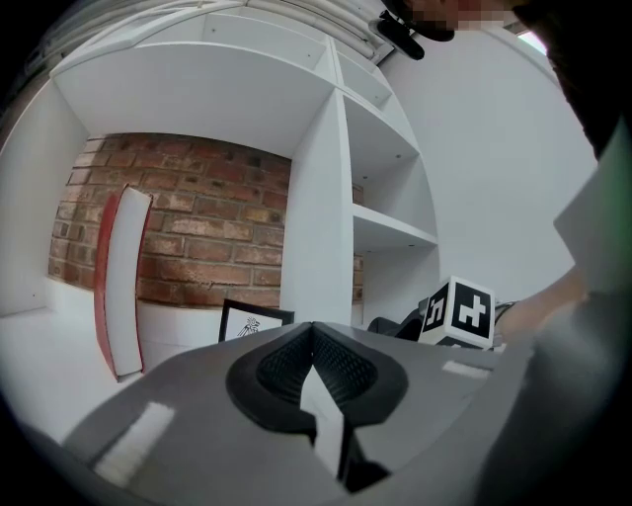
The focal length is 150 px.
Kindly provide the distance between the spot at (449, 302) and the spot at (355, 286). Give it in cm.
45.5 centimeters

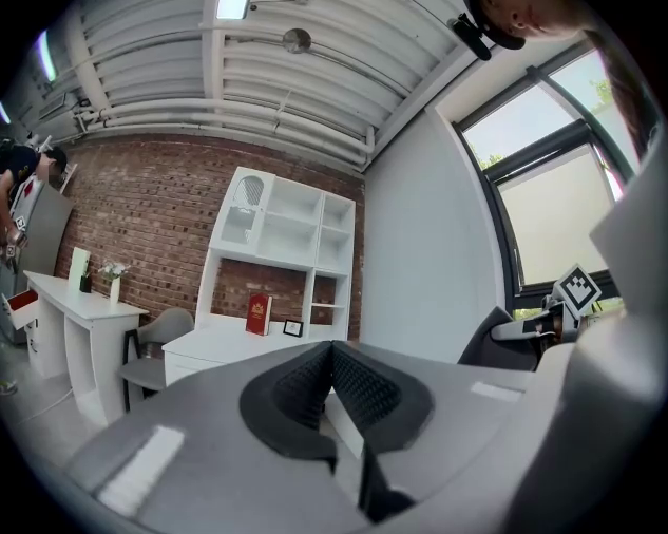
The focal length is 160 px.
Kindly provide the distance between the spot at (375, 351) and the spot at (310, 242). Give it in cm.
123.2 centimeters

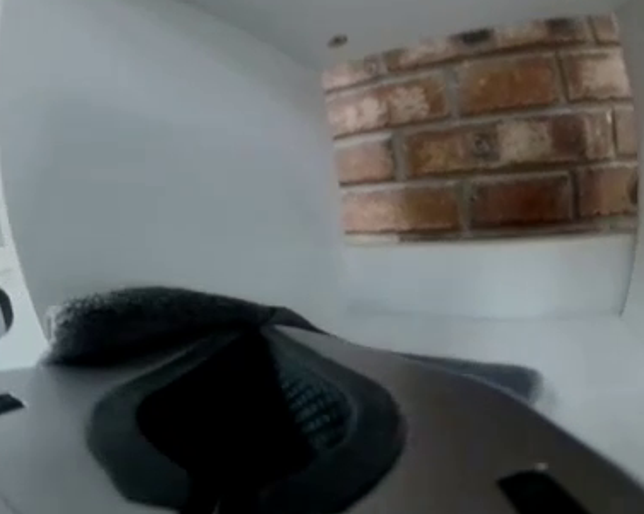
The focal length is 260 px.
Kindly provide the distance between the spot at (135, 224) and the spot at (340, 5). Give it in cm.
15.3 centimeters

